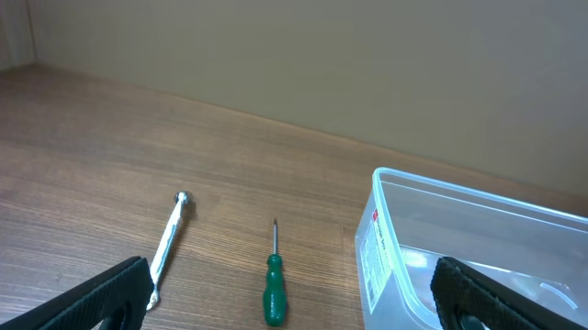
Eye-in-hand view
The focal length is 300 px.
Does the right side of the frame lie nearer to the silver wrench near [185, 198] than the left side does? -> No
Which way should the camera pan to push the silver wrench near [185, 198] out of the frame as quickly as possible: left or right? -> Right
